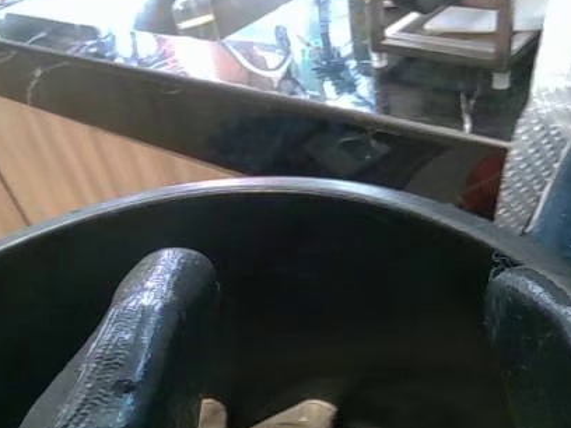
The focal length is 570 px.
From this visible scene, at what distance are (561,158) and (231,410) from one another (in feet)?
0.675

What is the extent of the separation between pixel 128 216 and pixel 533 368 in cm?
17.5

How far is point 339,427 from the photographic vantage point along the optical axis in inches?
11.42

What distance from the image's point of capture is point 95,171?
875mm

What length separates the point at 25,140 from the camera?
3.089 ft

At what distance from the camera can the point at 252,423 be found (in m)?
0.301

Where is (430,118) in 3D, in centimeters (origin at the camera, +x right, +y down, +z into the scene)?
(10.0, -6.6, 39.3)

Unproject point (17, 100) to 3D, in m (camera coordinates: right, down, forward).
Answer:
(-0.416, -0.177, 0.901)

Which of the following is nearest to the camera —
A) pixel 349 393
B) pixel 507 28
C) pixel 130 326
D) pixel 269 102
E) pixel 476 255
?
pixel 130 326

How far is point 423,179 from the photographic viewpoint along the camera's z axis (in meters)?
0.418

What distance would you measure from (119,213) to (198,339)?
0.149 meters

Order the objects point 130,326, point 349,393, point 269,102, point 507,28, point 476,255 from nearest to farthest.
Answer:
point 130,326 < point 476,255 < point 349,393 < point 507,28 < point 269,102

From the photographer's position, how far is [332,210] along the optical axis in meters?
0.210

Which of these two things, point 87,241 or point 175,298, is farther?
point 87,241

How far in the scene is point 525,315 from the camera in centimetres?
8.4

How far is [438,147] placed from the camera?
38.9 cm

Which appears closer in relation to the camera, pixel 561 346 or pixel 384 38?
pixel 561 346

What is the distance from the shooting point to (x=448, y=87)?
415 millimetres

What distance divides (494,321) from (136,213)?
158 millimetres

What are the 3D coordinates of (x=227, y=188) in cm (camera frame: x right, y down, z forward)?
(-2.2, -1.0, 22.0)

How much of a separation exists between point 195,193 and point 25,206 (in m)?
0.895

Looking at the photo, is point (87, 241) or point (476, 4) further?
point (476, 4)
